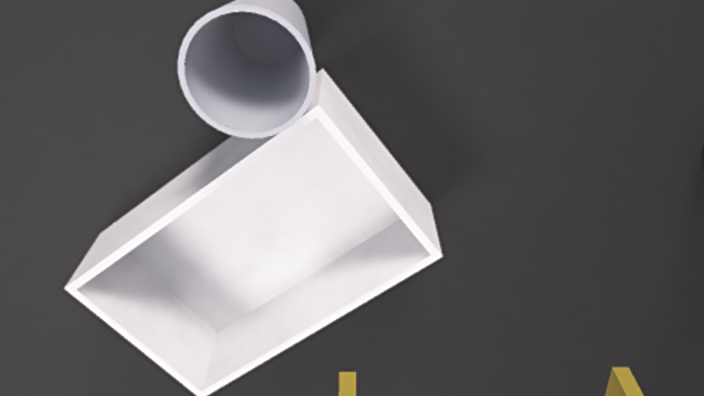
The cup seen at <250, 66> vs the bin seen at <259, 246>, which is nearer the lens? Tell me briefly.

The cup.

Calculate the distance from the bin seen at <259, 246> to the cup seen at <250, 66>. Measure in mm. A rough figure will do. Tell me briefly.

I get 139 mm.

Is pixel <371, 382> in front of pixel <128, 334>, as seen from the camera? (Y/N)

N

Which is farther away in this picture, pixel <628, 148> or pixel <603, 336>? Tell me briefly.

Looks like pixel <603, 336>.

What is the distance between the camera and pixel <328, 110>, in mm? A rough figure will do. Tell me briefly.

344 mm, roughly.

How far away from the viewer does pixel <223, 374> sit, in mm? A rough figure will do. Tell me briefly.

435 mm.

Camera-to-pixel <466, 263> range, in mm? A rough figure will do. Tell me briefly.

About 461 mm.

